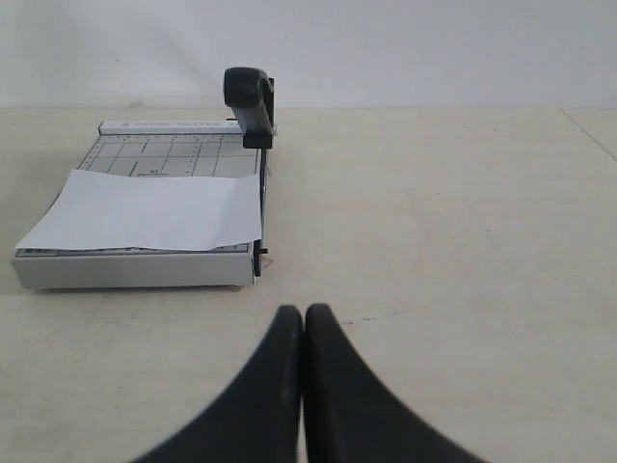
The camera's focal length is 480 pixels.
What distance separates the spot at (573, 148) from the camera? 57.4 centimeters
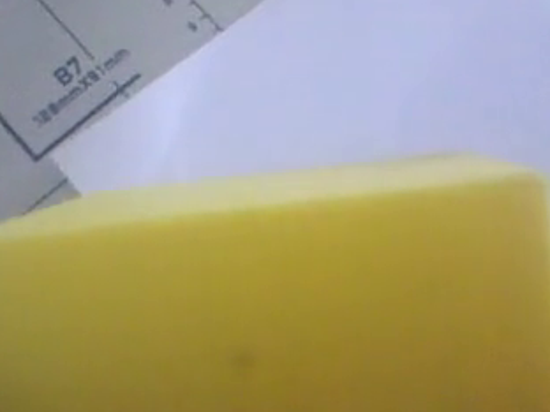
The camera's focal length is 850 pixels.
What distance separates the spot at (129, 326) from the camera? 8.7 centimeters
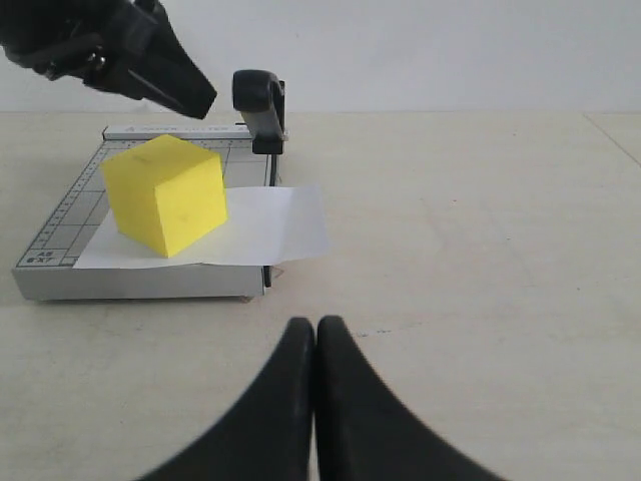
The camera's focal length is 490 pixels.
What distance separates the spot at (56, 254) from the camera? 37.0 centimeters
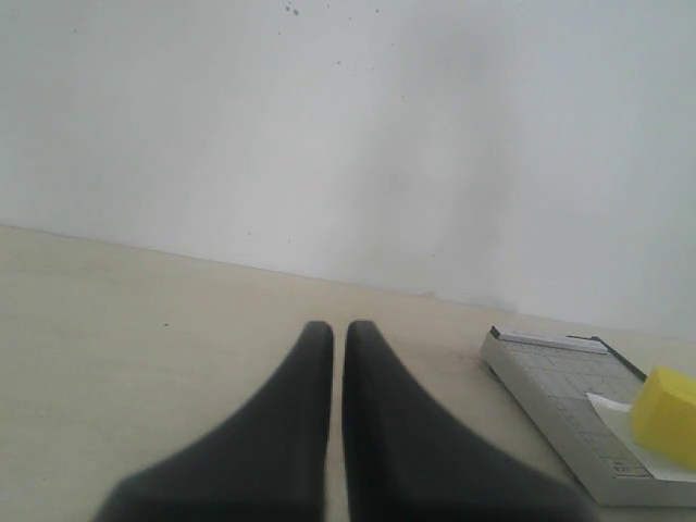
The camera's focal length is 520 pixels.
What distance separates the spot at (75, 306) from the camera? 51.6 centimeters
